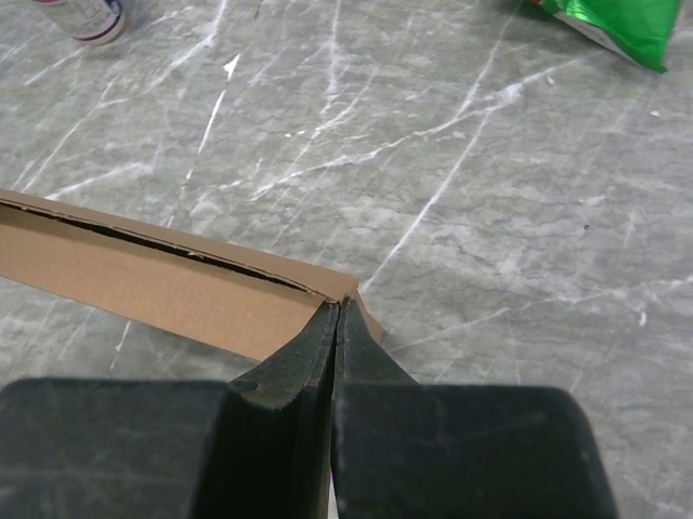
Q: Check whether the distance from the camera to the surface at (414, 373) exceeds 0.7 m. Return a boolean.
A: false
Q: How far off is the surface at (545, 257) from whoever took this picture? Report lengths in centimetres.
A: It's 28.5 cm away.
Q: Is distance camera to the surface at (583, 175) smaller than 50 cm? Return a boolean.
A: true
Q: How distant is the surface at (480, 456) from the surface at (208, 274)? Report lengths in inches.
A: Straight line: 6.0 in.
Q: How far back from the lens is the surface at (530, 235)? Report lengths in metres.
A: Around 0.291 m.
